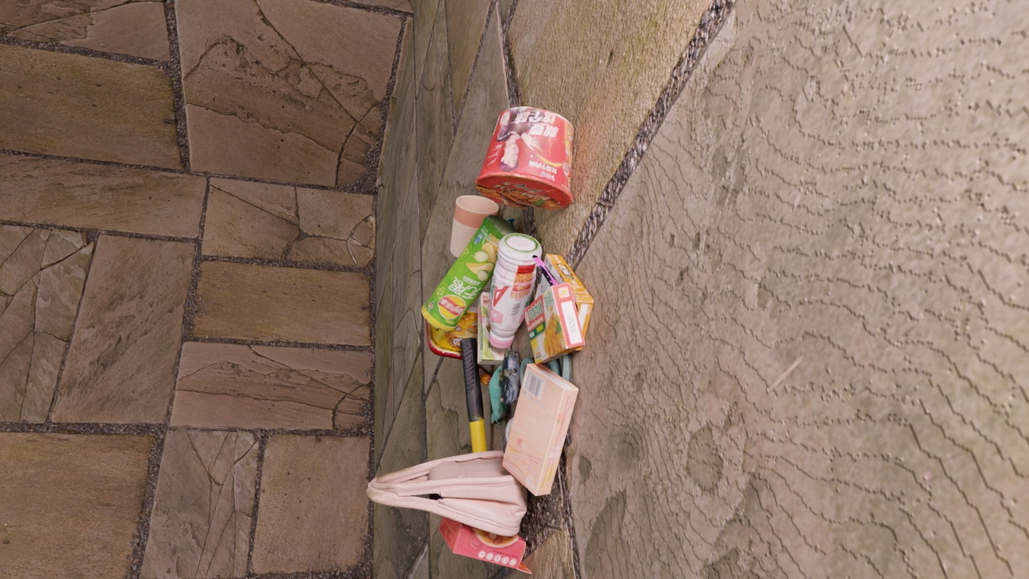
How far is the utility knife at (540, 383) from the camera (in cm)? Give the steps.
Opposite edges: (525, 364), (537, 496)
Actual span parallel to the image plane ≈ 19.7 cm
Span in pixels = sqrt((537 - 525)^2 + (496 - 364)^2) = 133 px
Focal length ≈ 740 px
Distance = focal length * actual span / span in pixels = 740 * 19.7 / 133 = 109.6 cm
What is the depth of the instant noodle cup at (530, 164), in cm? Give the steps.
Opposite edges: (523, 106), (523, 207)
Actual span parallel to the image plane ≈ 14.2 cm
Span in pixels = 207 - 106 = 101 px
Distance = focal length * actual span / span in pixels = 740 * 14.2 / 101 = 104.0 cm
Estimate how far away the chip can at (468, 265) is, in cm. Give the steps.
Opposite edges: (506, 221), (432, 326)
Actual span parallel to the image plane ≈ 22.4 cm
Span in pixels = sqrt((506 - 432)^2 + (326 - 221)^2) = 128 px
Distance = focal length * actual span / span in pixels = 740 * 22.4 / 128 = 129.5 cm
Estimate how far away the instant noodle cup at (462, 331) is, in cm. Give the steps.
Opposite edges: (477, 299), (431, 351)
Actual span parallel to the image plane ≈ 13.4 cm
Span in pixels = sqrt((477 - 431)^2 + (351 - 299)^2) = 69 px
Distance = focal length * actual span / span in pixels = 740 * 13.4 / 69 = 143.7 cm
